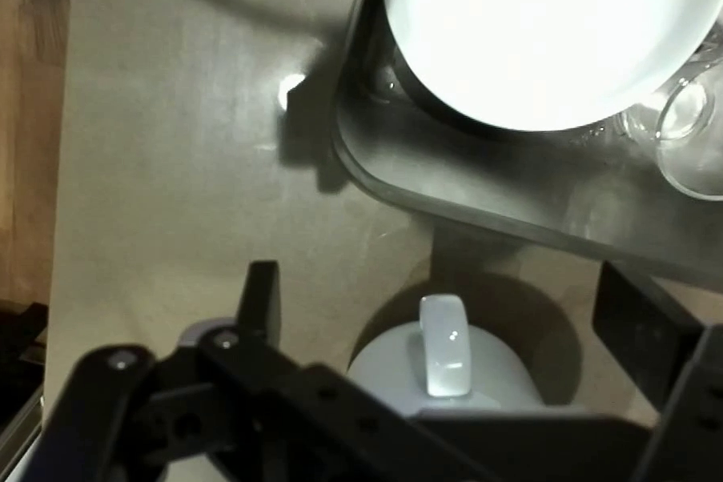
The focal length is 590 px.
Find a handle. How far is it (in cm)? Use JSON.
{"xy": [443, 316], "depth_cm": 17.9}
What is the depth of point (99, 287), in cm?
24.5
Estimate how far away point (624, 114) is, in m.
0.371
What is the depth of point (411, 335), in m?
0.224
